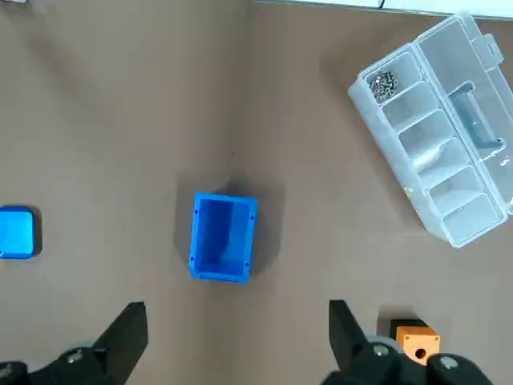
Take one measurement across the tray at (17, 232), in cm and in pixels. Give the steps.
True span: about 10.9 cm
Opposite edges: (18, 206), (18, 258)
Span in the image = 258 - 206 = 52 px
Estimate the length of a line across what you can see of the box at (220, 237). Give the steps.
True span: about 11.6 cm
Opposite edges: (190, 234), (253, 241)
Span in the image = sqrt((253 - 190)^2 + (241 - 234)^2) = 63 px
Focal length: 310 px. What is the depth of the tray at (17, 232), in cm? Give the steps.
Depth = focal length * true span / span in the image = 310 * 10.9 / 52 = 65.0 cm
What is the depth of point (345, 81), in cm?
61.4
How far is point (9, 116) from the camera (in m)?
0.627
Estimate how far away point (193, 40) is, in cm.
60.8
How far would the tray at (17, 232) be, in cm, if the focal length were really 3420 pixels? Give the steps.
Depth = focal length * true span / span in the image = 3420 * 10.9 / 52 = 716.9 cm
